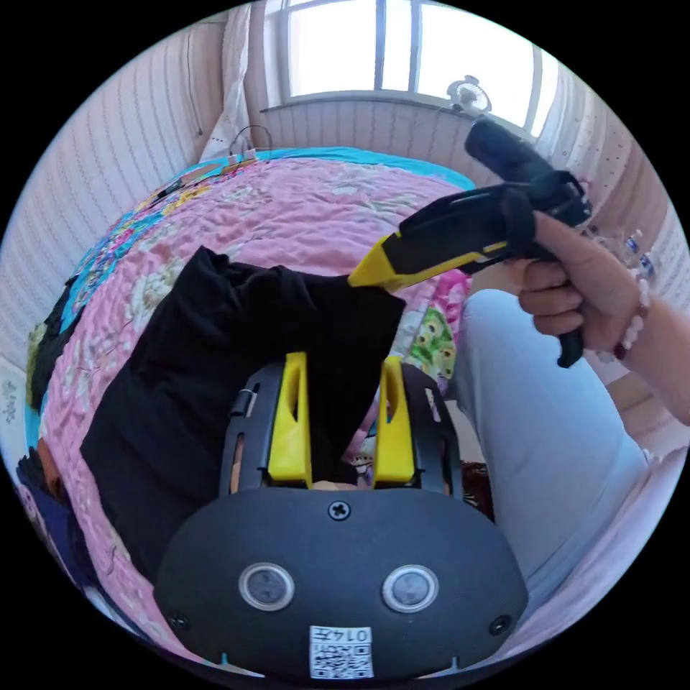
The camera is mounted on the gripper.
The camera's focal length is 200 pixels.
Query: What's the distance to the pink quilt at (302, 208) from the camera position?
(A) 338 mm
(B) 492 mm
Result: B
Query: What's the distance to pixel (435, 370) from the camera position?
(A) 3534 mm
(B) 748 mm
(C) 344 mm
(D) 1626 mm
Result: C
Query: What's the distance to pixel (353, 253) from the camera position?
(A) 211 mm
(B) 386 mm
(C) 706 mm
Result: B
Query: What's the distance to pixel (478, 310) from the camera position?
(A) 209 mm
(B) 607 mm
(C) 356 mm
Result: C
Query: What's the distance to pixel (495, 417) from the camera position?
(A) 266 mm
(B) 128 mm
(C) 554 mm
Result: A
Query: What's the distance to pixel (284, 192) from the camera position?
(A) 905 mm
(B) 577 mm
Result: B
